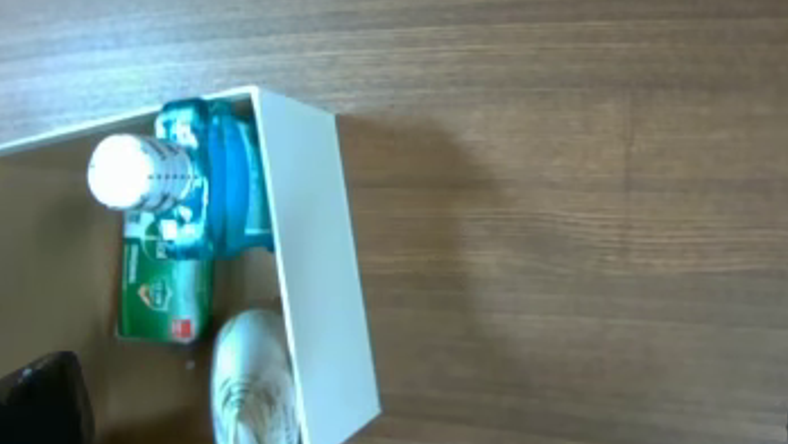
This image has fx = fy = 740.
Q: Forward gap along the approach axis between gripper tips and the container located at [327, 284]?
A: I'd say 10 in.
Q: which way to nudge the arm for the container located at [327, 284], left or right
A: My answer: left.
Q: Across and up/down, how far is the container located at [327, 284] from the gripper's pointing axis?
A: Move the gripper 3 in left and 7 in down.
